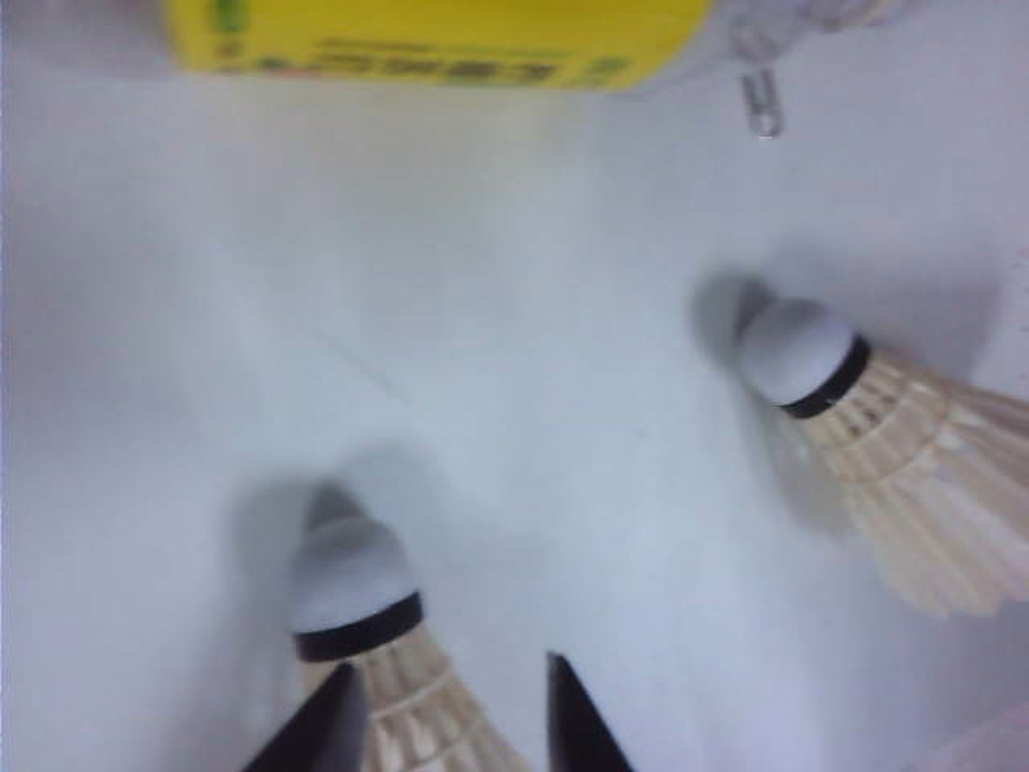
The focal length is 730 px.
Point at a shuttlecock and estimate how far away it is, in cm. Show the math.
Location: (923, 451)
Edges: (843, 491), (987, 391)
Size in the image = sqrt((987 - 843)^2 + (491 - 391)^2) = 175 px
True size ≈ 4.4 cm
Distance from the camera = focal length * true size / size in the image = 730 * 4.4 / 175 = 18.4 cm
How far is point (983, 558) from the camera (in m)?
0.174
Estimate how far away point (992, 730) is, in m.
0.258
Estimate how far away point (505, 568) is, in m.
0.178
